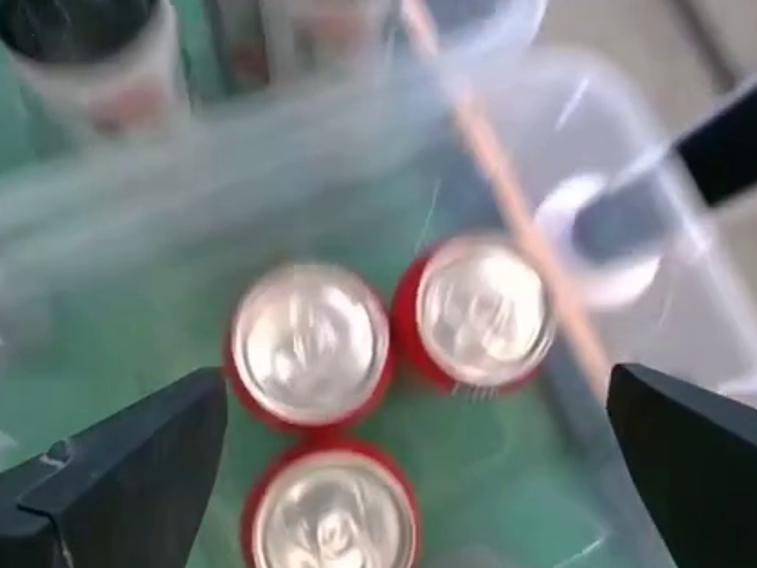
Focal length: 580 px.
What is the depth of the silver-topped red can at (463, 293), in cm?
22.1
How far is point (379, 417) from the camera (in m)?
0.32
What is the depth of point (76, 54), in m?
0.18
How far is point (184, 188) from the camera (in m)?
0.19
